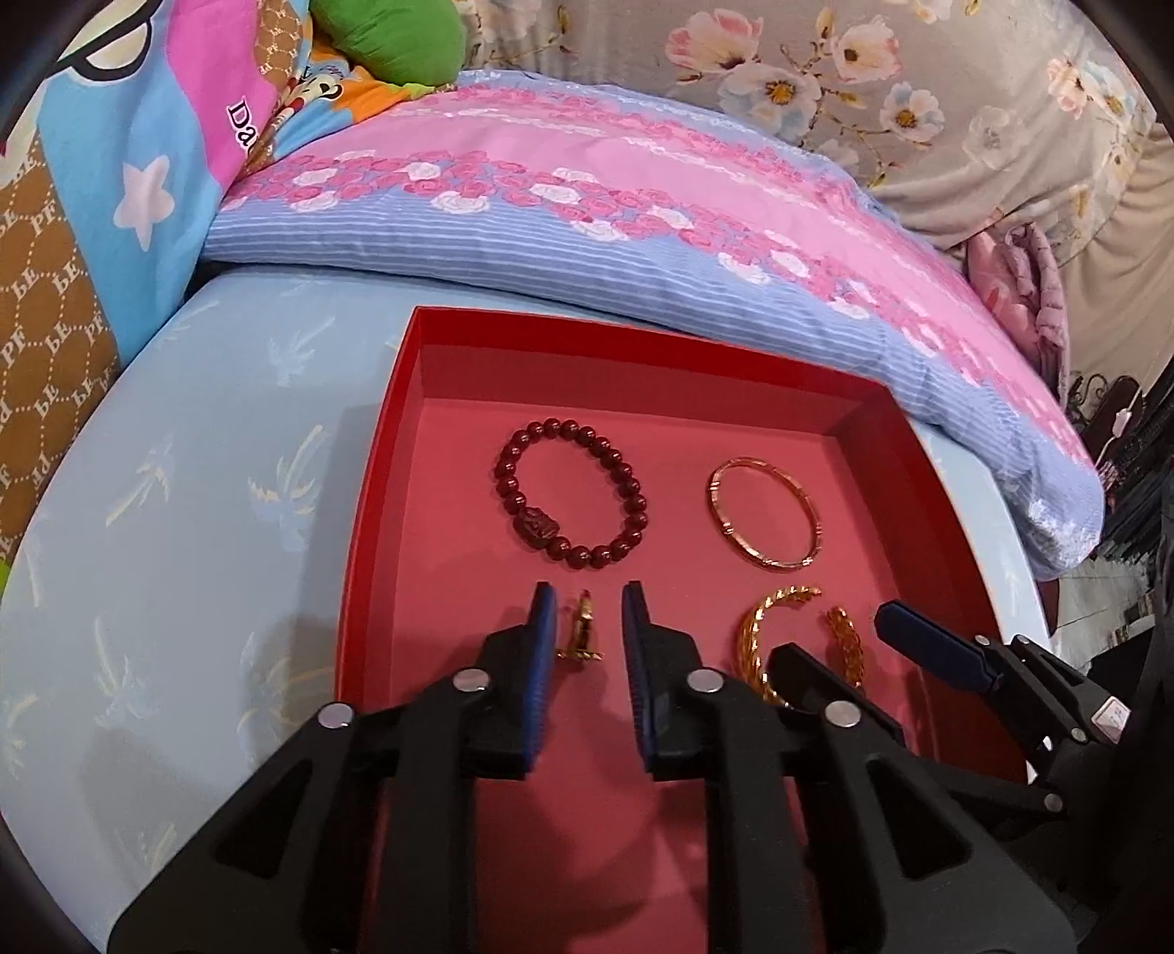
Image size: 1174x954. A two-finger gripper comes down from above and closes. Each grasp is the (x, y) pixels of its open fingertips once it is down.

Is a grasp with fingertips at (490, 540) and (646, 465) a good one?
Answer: Yes

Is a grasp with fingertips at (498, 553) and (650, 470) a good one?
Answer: Yes

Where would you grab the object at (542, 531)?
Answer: [[497, 542], [638, 461]]

